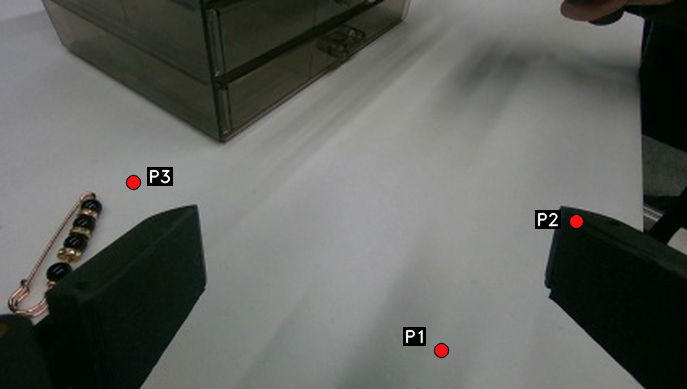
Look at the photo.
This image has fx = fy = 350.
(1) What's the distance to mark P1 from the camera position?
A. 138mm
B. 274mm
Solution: A
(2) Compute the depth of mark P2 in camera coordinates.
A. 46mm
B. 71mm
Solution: B
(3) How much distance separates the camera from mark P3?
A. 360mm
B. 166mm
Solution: B
